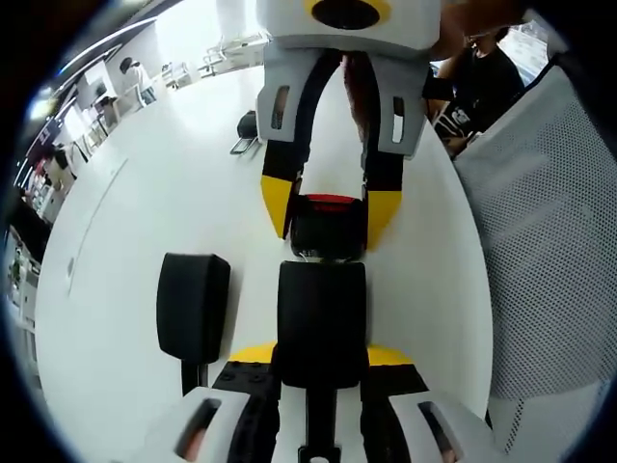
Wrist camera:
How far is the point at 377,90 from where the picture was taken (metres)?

0.086 m

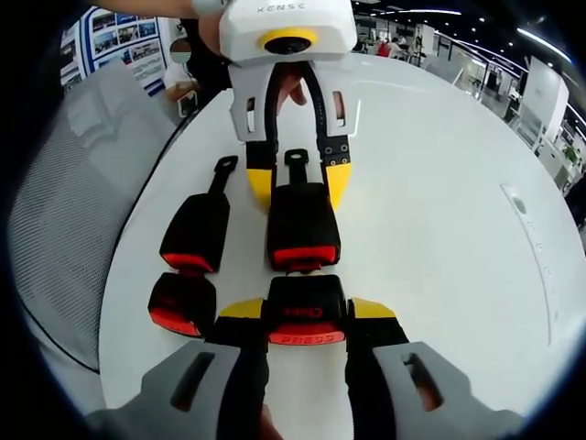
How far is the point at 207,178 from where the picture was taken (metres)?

0.222 m

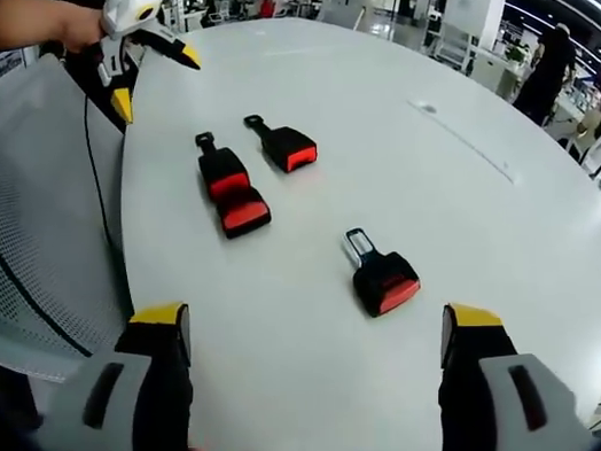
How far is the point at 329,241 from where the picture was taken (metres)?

0.260 m

